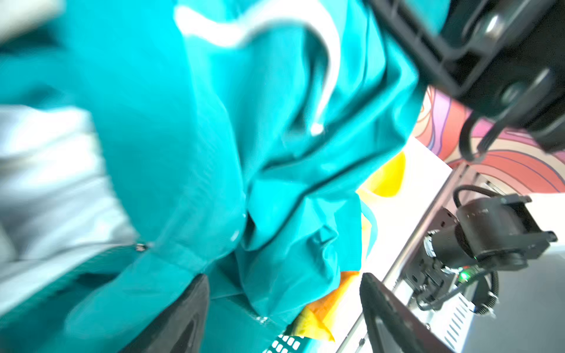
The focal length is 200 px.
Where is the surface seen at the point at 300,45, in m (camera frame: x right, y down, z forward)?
(0.006, -0.041, 0.068)

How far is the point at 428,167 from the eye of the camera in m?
0.501

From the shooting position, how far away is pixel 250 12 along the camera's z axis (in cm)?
6.3

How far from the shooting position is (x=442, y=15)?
0.301 ft

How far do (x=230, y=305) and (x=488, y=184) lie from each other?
0.684 m

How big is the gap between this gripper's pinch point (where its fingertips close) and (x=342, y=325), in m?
0.248

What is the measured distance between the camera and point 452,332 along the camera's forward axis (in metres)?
0.305

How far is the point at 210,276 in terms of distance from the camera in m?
0.173

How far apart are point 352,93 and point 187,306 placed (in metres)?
0.108

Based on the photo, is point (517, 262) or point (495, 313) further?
point (495, 313)

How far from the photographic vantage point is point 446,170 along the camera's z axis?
1.684 feet

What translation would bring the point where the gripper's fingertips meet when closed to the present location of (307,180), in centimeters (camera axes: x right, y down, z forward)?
(1.4, -4.7, 2.4)

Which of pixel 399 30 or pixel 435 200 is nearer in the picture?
pixel 399 30

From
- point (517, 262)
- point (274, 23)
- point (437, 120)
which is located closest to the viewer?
point (274, 23)

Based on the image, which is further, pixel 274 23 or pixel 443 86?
pixel 443 86

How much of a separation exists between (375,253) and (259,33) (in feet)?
1.218

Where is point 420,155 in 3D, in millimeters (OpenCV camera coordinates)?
(358, -46, 518)

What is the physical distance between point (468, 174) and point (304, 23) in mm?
663

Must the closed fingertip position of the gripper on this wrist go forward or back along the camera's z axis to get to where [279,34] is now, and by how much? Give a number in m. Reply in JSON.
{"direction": "back", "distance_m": 0.030}

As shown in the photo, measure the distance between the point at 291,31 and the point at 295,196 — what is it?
82 mm

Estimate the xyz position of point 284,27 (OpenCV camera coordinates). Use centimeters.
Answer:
(0.0, -4.5, 6.5)

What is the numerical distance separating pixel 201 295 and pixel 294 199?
0.222ft

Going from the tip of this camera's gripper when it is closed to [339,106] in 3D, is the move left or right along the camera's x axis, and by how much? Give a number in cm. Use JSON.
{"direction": "right", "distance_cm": 2.6}

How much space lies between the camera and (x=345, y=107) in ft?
0.320

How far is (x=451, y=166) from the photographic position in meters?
0.575

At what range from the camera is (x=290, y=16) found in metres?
0.063

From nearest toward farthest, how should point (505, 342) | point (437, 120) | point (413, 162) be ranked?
point (505, 342) < point (413, 162) < point (437, 120)
